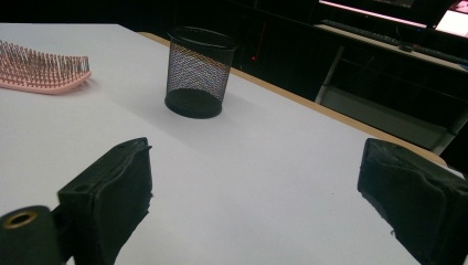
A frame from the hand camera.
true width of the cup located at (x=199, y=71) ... 0.08m
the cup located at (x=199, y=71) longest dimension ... 0.12m
